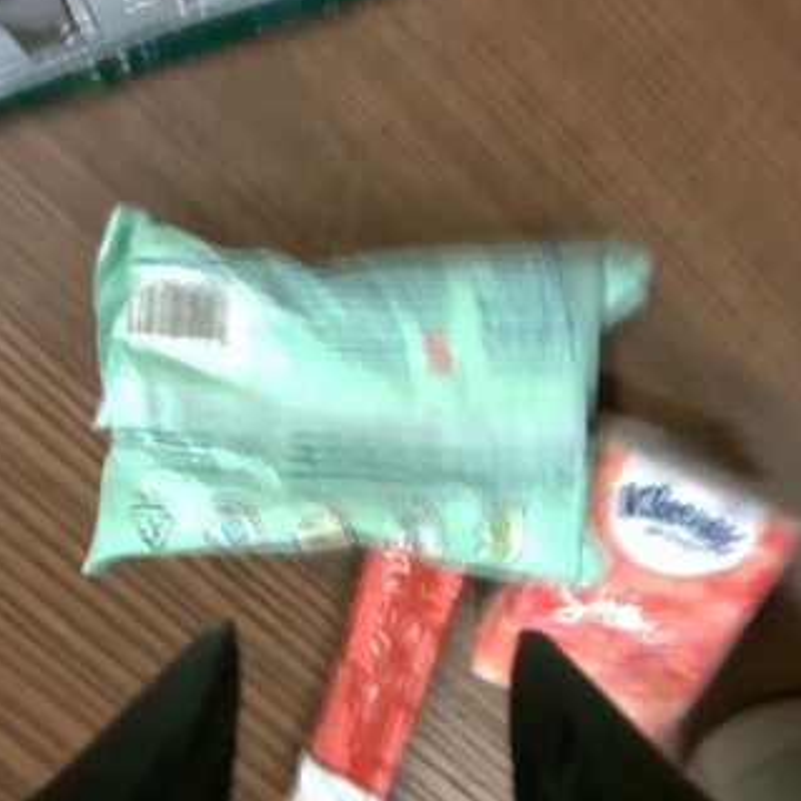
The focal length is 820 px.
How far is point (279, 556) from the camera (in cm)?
23.1
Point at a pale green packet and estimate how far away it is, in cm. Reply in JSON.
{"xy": [350, 397], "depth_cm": 17.2}
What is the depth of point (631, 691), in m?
0.200
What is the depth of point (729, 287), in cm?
19.3
